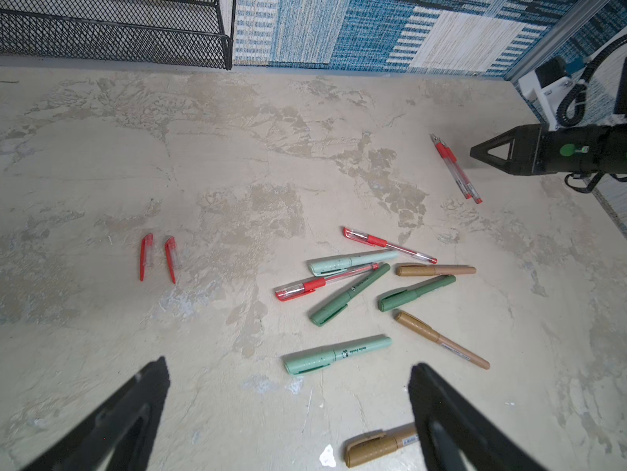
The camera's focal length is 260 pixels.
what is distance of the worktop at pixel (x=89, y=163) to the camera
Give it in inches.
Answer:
I'd estimate 12.0 inches.
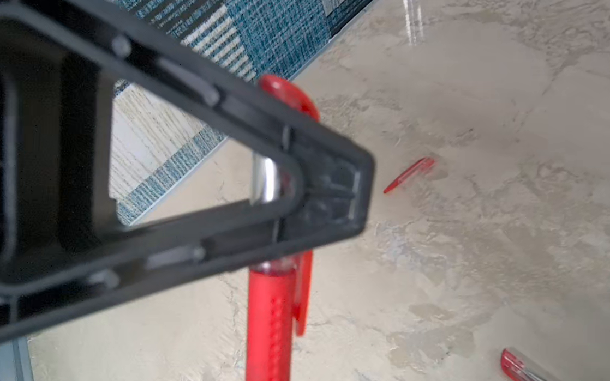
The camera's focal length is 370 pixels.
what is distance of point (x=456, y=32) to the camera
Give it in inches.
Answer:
I'd estimate 17.7 inches.
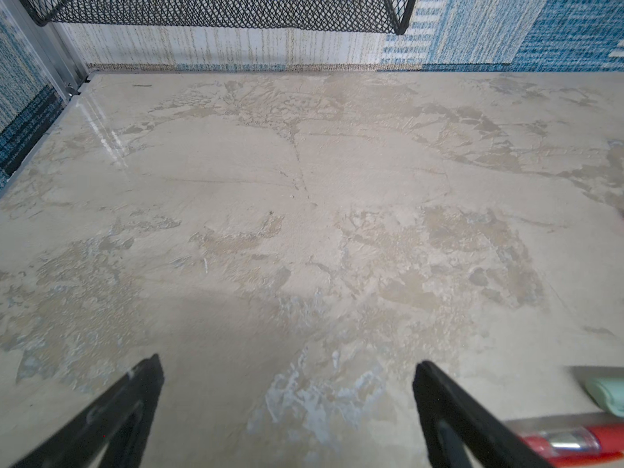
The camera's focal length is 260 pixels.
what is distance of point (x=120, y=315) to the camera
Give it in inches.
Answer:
I'd estimate 6.3 inches.
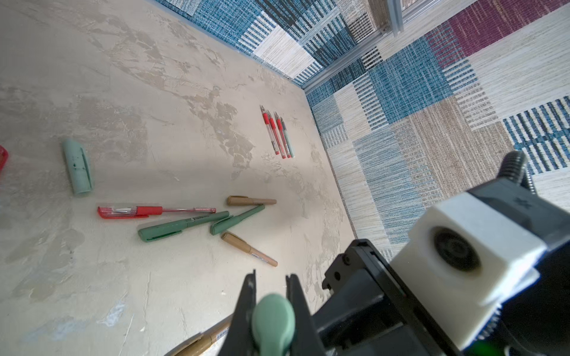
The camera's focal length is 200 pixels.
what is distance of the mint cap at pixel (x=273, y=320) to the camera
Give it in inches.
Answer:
I'd estimate 2.5 inches.
